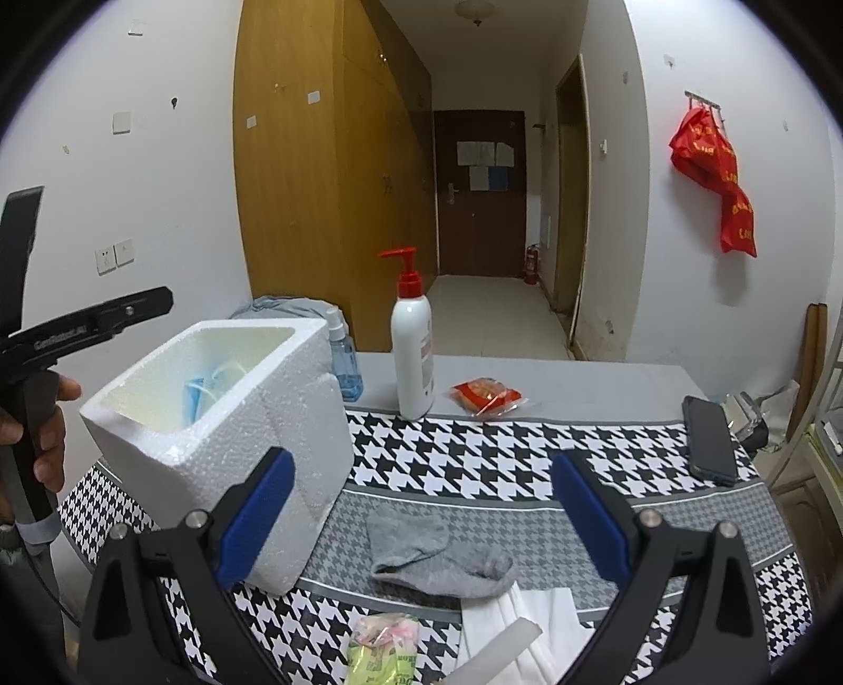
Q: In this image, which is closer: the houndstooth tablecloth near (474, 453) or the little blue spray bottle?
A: houndstooth tablecloth
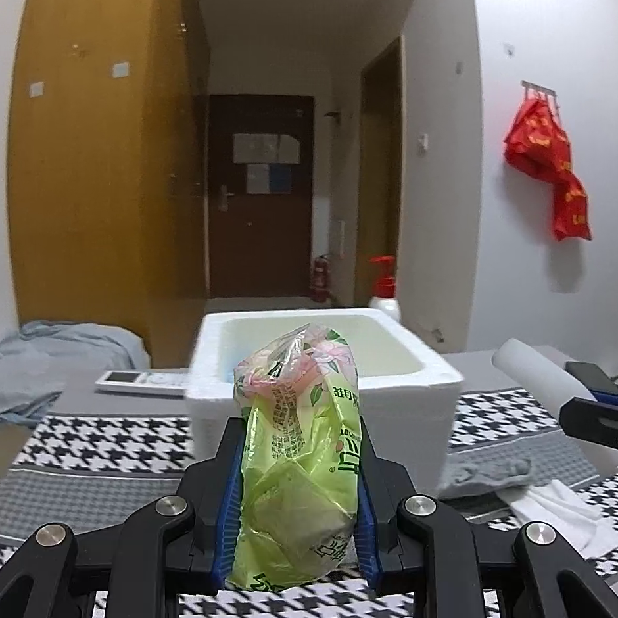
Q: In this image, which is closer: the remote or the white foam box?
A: white foam box
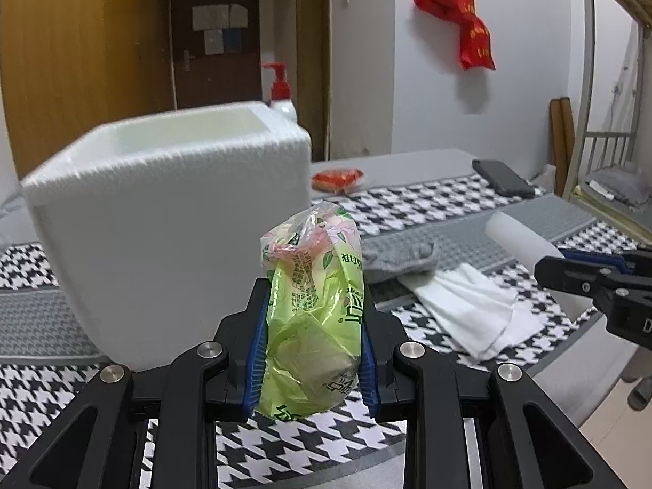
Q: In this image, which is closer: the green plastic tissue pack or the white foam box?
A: green plastic tissue pack
